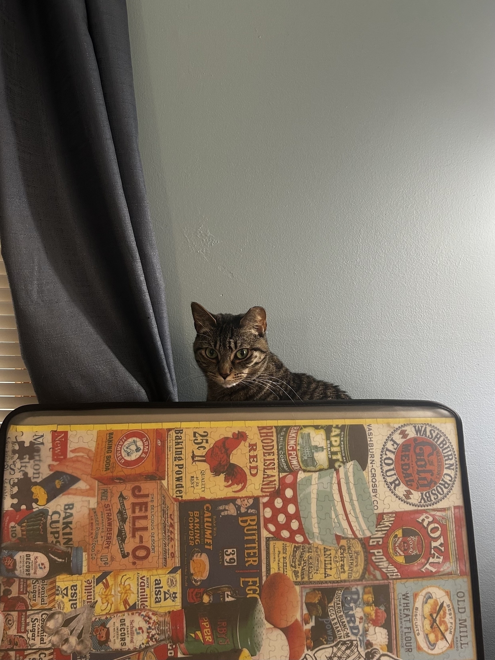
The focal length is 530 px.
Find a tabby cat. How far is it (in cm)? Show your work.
Pixel: (249, 361)
Edge pixels: (194, 326), (349, 397)
Size in pixels = sqrt((349 - 194)^2 + (397 - 326)^2) = 170 px
True size ≈ 23.0 cm
Depth = focal length * true size / size in pixels = 530 * 23.0 / 170 = 71.7 cm
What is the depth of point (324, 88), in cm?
78.6
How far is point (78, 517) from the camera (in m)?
0.573
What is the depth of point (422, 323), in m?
0.795
